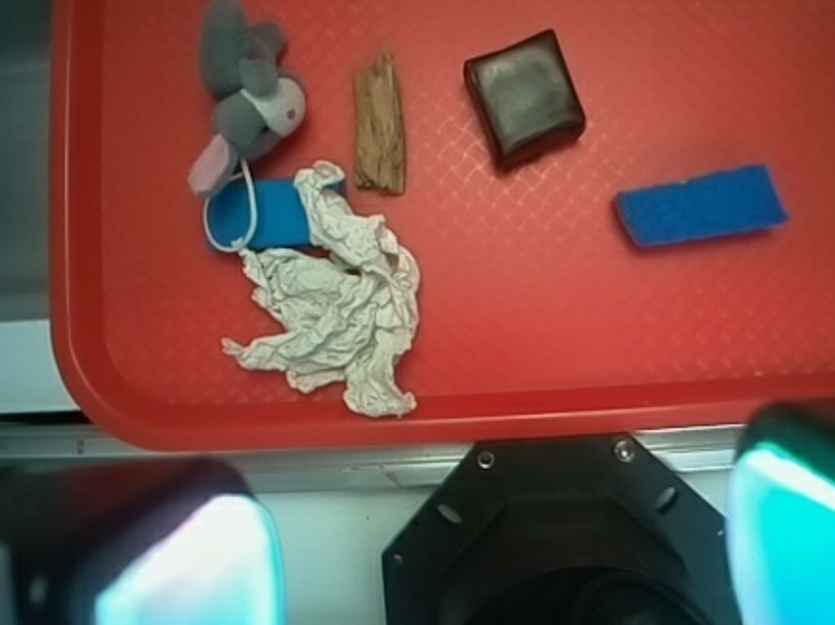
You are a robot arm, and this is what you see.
If the crumpled white paper at <333, 301> were picked up and set down at the black block at <522, 100>, it would have traveled across the image to the right.
Horizontal move in the image needed to bring the black block at <522, 100> to the grey plush mouse: left.
Looking at the image, the grey plush mouse is positioned relative to the crumpled white paper at <333, 301> in this vertical direction: up.
Toward the black block at <522, 100>, the crumpled white paper at <333, 301> must move in the image in this vertical direction: up.
